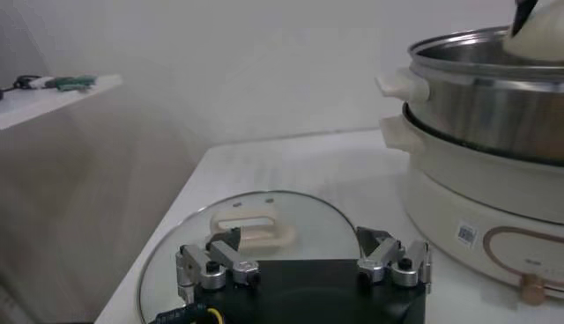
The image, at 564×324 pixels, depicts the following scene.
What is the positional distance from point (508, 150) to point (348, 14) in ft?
1.53

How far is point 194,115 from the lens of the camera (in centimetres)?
70.6

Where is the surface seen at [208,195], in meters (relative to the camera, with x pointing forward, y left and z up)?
(0.526, 0.139, -0.057)

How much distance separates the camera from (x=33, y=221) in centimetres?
87.6

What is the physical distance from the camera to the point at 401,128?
345 mm

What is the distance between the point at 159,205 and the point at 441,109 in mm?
776

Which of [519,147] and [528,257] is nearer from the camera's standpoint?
[519,147]

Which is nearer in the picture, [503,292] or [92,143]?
[503,292]

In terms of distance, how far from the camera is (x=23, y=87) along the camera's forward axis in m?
0.54

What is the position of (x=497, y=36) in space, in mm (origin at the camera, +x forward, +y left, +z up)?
(404, -300, 181)

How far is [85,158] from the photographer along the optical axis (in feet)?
2.52

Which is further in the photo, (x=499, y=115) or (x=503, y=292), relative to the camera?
(x=503, y=292)

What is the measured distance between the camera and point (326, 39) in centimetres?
61.5

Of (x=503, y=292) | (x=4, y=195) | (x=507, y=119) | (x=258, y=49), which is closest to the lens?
(x=507, y=119)

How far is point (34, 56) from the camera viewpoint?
2.137ft

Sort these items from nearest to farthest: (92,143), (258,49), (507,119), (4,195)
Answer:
(507,119) → (258,49) → (92,143) → (4,195)

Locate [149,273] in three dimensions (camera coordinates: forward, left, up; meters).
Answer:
(0.377, 0.178, -0.142)

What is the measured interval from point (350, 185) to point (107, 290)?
3.284 feet

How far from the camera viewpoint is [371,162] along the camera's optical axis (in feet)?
1.84

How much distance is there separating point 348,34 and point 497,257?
49.8 centimetres

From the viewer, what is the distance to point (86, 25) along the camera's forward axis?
0.62 m

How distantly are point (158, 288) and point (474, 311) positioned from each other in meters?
0.35

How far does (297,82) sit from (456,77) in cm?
44.1
